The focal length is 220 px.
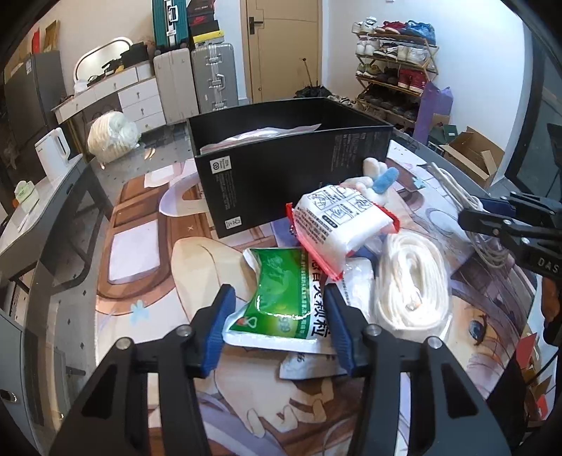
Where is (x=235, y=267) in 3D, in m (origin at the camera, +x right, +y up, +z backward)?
(-0.032, -0.025, -0.154)

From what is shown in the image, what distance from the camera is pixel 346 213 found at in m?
0.129

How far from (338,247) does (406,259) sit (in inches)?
2.16

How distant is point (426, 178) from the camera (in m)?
0.242

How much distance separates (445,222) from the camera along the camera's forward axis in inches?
7.20

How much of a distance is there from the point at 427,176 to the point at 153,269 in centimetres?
34.5

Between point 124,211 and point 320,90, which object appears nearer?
point 124,211

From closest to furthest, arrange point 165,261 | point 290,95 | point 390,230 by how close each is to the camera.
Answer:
point 390,230
point 165,261
point 290,95

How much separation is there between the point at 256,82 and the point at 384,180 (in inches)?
94.93

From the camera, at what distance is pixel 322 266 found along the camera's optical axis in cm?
12.1

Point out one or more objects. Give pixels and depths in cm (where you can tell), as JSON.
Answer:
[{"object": "printed cartoon mat", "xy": [151, 246], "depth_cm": 16.9}, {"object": "shoe rack", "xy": [397, 63]}, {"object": "clear bag", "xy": [411, 284]}, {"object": "white kettle", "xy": [53, 151]}, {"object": "red-edged white tissue pack", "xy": [337, 225], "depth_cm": 12.3}, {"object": "open black box", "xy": [292, 168], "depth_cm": 15.4}]

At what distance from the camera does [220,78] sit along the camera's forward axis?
54.13 inches

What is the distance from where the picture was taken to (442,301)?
0.342 ft

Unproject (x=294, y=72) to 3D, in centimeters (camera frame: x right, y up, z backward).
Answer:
(16.3, 184.7, -196.7)

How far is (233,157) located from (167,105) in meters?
1.833

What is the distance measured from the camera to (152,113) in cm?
136.1

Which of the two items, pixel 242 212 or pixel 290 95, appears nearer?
pixel 242 212

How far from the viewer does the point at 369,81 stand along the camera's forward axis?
4.324 ft
